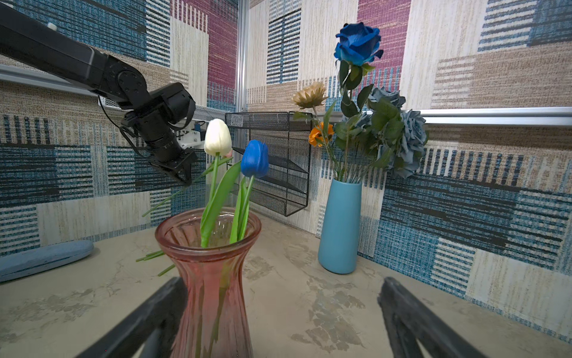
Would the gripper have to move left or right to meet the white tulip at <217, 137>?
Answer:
Left
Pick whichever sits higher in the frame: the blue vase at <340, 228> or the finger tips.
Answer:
The blue vase at <340, 228>
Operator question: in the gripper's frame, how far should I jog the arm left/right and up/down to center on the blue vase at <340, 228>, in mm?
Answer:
Right by 144 mm; down by 234 mm
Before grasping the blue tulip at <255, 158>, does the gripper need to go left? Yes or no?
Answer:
Yes
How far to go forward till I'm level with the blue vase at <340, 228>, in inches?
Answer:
12.5 in
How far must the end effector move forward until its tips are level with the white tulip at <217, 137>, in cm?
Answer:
17.9 cm
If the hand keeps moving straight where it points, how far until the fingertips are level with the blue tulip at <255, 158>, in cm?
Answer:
16.6 cm
